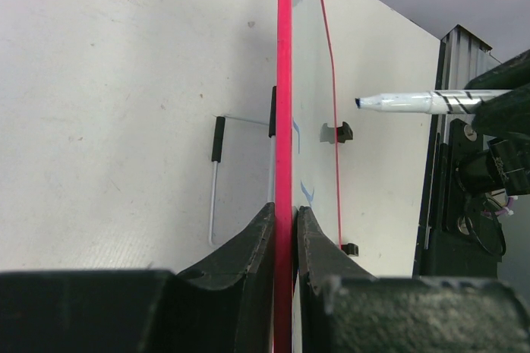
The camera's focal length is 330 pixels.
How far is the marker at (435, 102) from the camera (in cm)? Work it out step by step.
Real size: about 5.2 cm
Edge pixels: (355, 102), (482, 102)
Size in the image = 482 - 355 = 127 px
Distance from the camera = focal length * real size / size in the image = 330 * 5.2 / 127 = 13.5 cm
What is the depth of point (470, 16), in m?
0.609
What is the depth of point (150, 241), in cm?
32.4
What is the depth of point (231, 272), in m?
0.075
